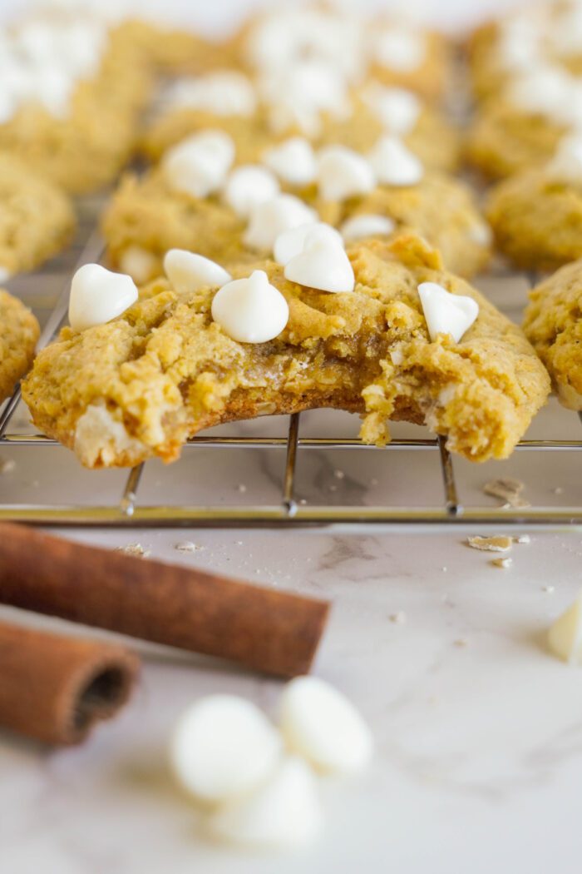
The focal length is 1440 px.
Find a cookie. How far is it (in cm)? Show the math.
Location: (294, 368)
Edges: (23, 385), (534, 355)
Apparent span = sqrt((534 - 23)**2 + (385 - 355)**2) = 512 px
Real span ~ 6.7 cm
Depth = focal length * real span / apparent span = 1440 * 6.7 / 512 = 18.8 cm
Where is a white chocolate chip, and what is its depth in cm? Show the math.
Location: (274, 811)
Edges: (216, 836), (317, 790)
Apparent span = sqrt((317 - 216)**2 + (836 - 790)**2) = 111 px
Real span ~ 1.1 cm
Depth = focal length * real span / apparent span = 1440 * 1.1 / 111 = 14.3 cm
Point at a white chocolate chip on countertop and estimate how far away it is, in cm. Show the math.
Location: (224, 748)
Edges: (174, 771), (272, 726)
Apparent span = sqrt((272 - 174)**2 + (771 - 726)**2) = 108 px
Real span ~ 1.1 cm
Depth = focal length * real span / apparent span = 1440 * 1.1 / 108 = 14.7 cm
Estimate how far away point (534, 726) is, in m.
0.162
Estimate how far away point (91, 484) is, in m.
0.207
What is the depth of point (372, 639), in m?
0.173
